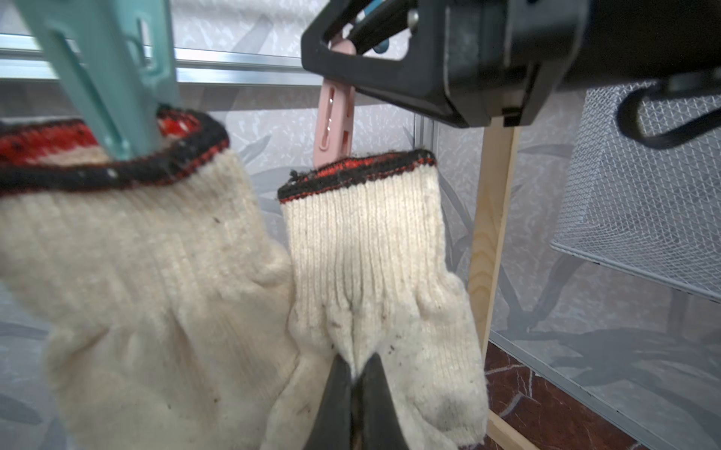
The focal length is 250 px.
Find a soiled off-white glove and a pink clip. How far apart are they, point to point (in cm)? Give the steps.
Soiled off-white glove: at (141, 257), depth ~ 6.6 cm
Pink clip: at (334, 128), depth ~ 12.8 cm
Gap across the image ~ 6.9 cm
Depth gap = 12.8 - 6.6 = 6.2 cm
Distance = sqrt(gap across the image**2 + depth gap**2) = sqrt(6.9**2 + 6.2**2) = 9.3 cm
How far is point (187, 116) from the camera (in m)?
0.068
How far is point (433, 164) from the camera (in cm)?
9.5
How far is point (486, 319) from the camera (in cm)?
25.5
